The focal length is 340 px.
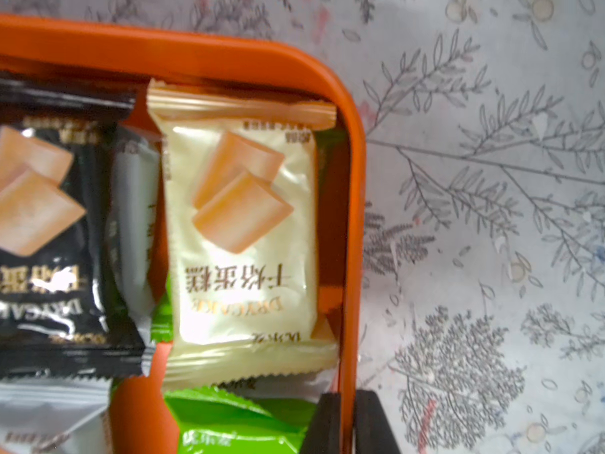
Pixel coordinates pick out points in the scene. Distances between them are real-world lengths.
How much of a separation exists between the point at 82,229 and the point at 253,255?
48mm

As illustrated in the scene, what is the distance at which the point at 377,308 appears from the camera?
13.8 cm

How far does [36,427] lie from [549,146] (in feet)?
0.652

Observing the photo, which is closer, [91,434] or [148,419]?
[91,434]

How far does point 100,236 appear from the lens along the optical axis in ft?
0.348

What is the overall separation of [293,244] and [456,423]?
0.368 ft

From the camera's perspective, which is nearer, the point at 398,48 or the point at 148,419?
the point at 398,48

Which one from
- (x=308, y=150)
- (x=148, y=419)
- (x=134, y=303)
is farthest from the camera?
(x=148, y=419)

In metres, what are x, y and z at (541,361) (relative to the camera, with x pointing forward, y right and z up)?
(0.137, 0.105, -0.055)

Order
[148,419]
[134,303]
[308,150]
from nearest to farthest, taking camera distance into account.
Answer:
[308,150] < [134,303] < [148,419]

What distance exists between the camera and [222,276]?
0.101 m

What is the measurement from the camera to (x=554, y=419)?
141 millimetres

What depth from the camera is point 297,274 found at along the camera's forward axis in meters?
0.102

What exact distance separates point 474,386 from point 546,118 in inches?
4.31

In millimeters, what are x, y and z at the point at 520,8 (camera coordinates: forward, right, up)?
(116, 83, 77)

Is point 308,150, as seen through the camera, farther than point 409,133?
No

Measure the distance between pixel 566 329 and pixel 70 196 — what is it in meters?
0.187

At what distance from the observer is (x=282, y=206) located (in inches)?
3.99

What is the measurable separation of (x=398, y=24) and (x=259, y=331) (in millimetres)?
111

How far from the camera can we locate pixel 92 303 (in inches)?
4.30

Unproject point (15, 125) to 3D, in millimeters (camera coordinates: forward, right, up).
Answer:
(99, -75, 25)

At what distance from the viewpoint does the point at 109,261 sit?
111 millimetres

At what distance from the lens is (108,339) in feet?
0.374
